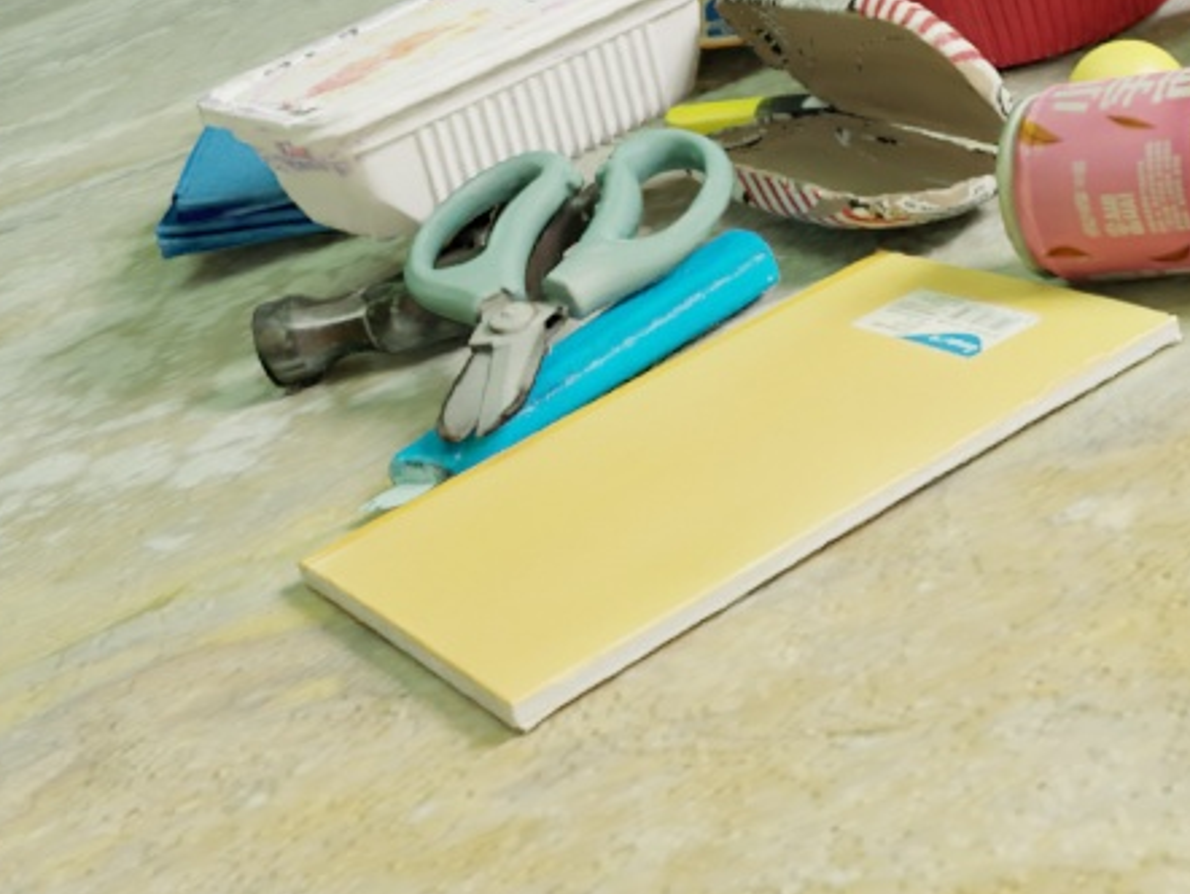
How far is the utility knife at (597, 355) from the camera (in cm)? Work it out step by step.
Edges: (368, 508), (774, 252)
Physical span parallel to the image plane ~ 14.5 cm
Span in the image = sqrt((774 - 368)**2 + (508 - 252)**2) = 480 px
Focal length ~ 2470 px
Depth = focal length * physical span / span in the image = 2470 * 14.5 / 480 = 74.6 cm
